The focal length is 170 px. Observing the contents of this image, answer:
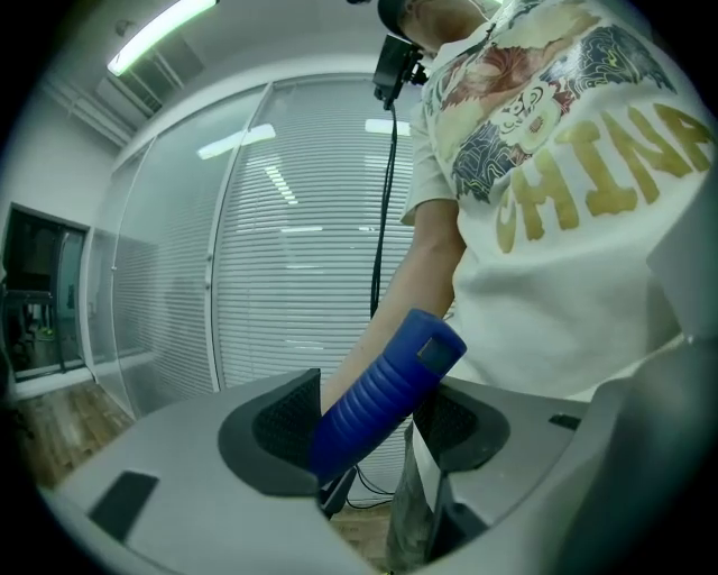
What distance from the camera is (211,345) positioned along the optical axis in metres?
0.541

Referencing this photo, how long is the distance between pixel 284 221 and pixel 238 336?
0.477m

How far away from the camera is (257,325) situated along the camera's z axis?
0.564 meters

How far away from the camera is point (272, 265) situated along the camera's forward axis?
0.572 m

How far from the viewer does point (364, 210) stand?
1.939ft

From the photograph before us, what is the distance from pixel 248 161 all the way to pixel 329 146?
382 mm

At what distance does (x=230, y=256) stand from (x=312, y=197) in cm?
40.1

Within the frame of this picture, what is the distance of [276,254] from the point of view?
57.4 cm

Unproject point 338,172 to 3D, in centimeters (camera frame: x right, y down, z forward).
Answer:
(-10.4, -46.2, 59.3)

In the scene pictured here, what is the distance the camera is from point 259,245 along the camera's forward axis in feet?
1.878

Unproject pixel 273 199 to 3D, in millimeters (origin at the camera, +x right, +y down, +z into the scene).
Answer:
(-361, -354, 579)

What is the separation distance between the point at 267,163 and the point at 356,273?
63.3cm

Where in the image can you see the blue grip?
(383,392)

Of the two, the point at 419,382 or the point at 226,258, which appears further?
the point at 226,258

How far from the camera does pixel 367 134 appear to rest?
1.982 ft

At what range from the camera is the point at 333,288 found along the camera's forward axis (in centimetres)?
57.9

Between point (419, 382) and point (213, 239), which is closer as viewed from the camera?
point (419, 382)
